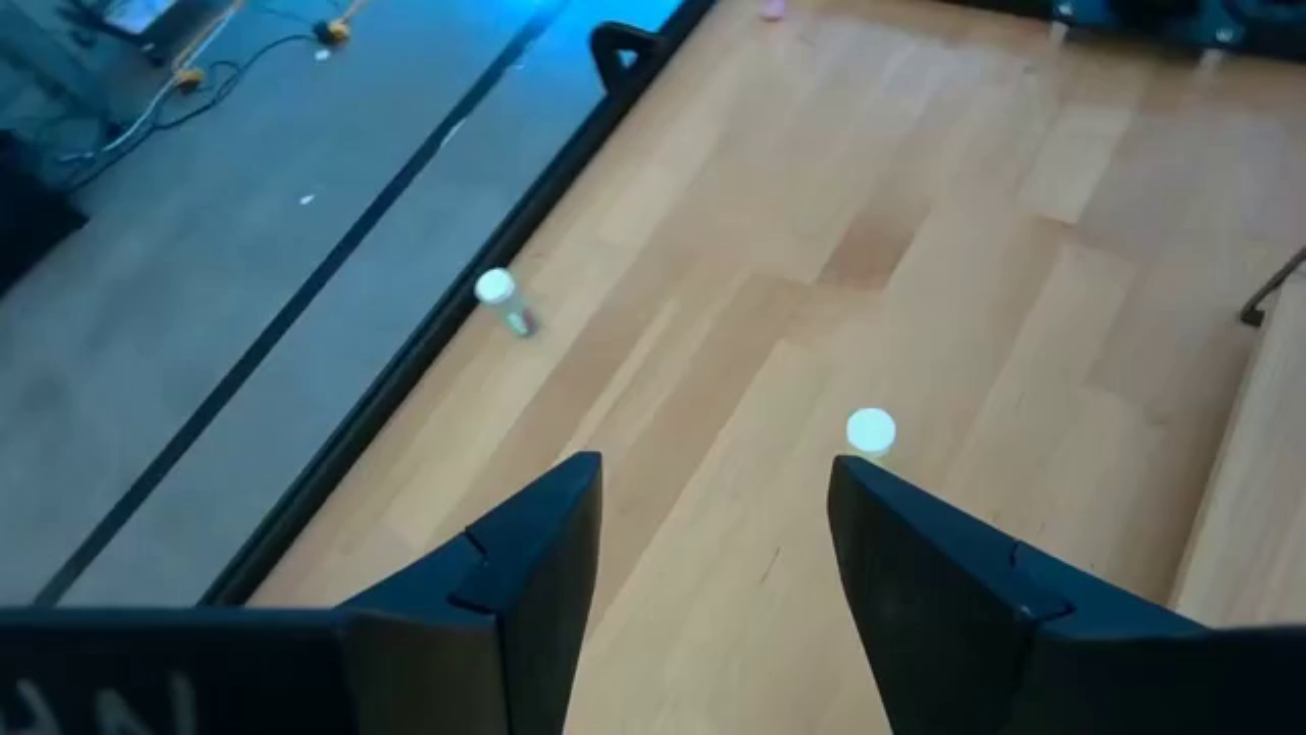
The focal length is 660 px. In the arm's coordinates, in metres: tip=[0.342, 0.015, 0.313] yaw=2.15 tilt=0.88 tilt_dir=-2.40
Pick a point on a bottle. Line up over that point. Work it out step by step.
Bottle: at (870, 427)
Where the gripper would land: (786, 675)
Offset right in the image ≈ 0.061 m
Offset up in the image ≈ 0.120 m
Image right, in the arm's axes = (cos(yaw), sin(yaw)) = (cos(2.15), sin(2.15)) = (-0.547, 0.837)
Image up, in the arm's axes = (-sin(yaw), cos(yaw)) = (-0.837, -0.547)
Move = offset right · image right + offset up · image up = 0.061 · (-0.547, 0.837) + 0.120 · (-0.837, -0.547) = (-0.134, -0.015) m
New position = tip + move = (0.342, 0.015) + (-0.134, -0.015) = (0.208, 0.000) m
Distance to move = √((-0.134)² + (-0.015)²) = 0.135 m
Lined up already (within 0.02 m)? 0.135 ≥ 0.02, so no
